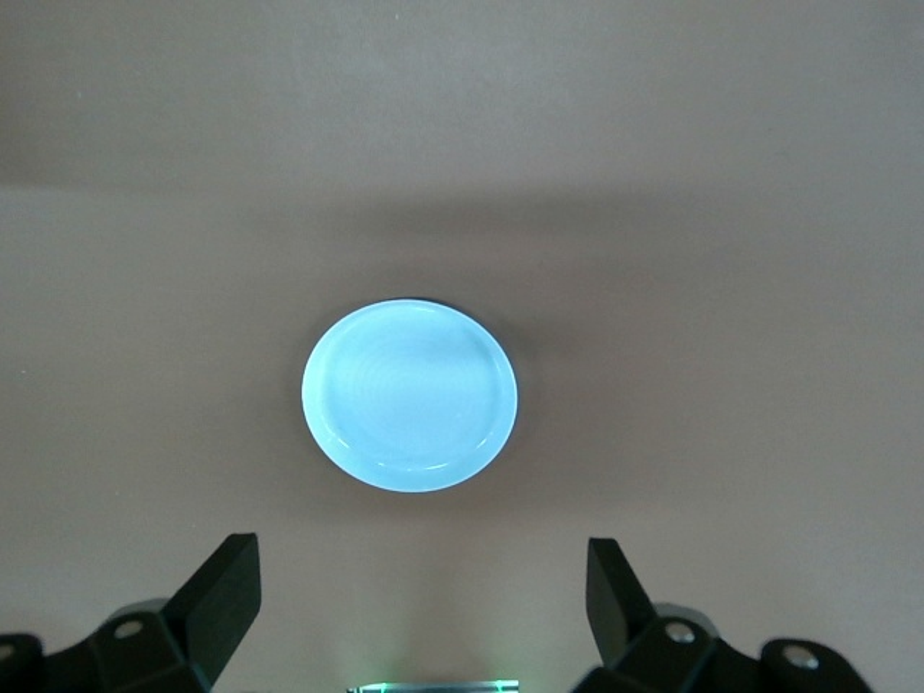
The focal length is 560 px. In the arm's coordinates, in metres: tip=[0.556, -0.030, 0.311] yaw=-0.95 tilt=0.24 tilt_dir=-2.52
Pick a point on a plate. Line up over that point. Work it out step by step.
Plate: at (412, 394)
Where the gripper would land: (447, 285)
Error right in the image ≈ -0.033 m
Error up in the image ≈ -0.099 m
Image right, in the arm's axes = (cos(yaw), sin(yaw)) = (cos(-0.95), sin(-0.95)) = (0.582, -0.813)
Image up, in the arm's axes = (-sin(yaw), cos(yaw)) = (0.813, 0.582)
Move = error right · image right + error up · image up = -0.033 · (0.582, -0.813) + (-0.099) · (0.813, 0.582) = (-0.100, -0.031) m
Goal = tip + move = (0.556, -0.030) + (-0.100, -0.031) = (0.456, -0.061) m
Length of the move = √((-0.100)² + (-0.031)²) = 0.105 m
Already lined up (within 0.02 m)? 0.105 ≥ 0.02, so no
